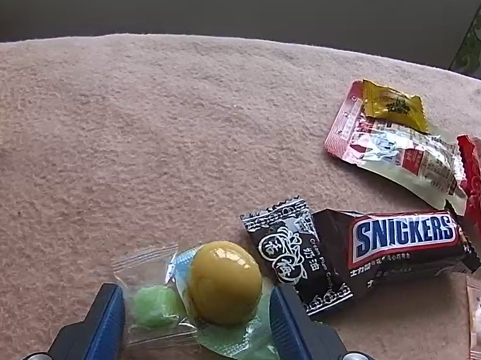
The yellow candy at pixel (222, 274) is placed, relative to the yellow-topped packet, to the left in this shot.
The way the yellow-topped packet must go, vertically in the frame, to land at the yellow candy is down.
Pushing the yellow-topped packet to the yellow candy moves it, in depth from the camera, closer
